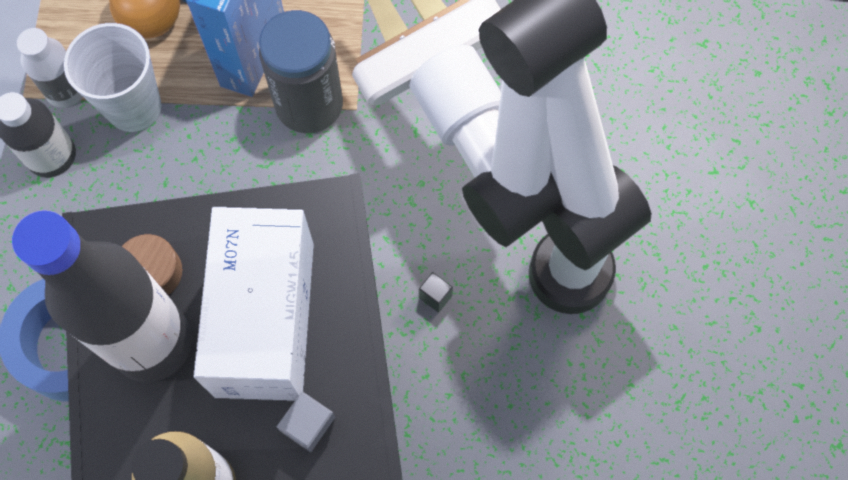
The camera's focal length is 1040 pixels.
Based on this photo, what's the distance between the jar at (x=301, y=71) and the surface at (x=58, y=383), in cm? Return JSON. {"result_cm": 37.2}
Based on this photo, what's the distance between the surface at (x=288, y=66) and the block at (x=306, y=421), in cm? Return JSON. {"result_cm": 39.5}
Based on this photo, what's the distance between the surface at (x=544, y=317) and the cup at (x=112, y=72), in cm? Return JSON. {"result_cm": 52.0}
Based on this photo, what's the distance between the surface at (x=585, y=289) and the surface at (x=449, y=298), in cm? Return JSON. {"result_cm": 13.6}
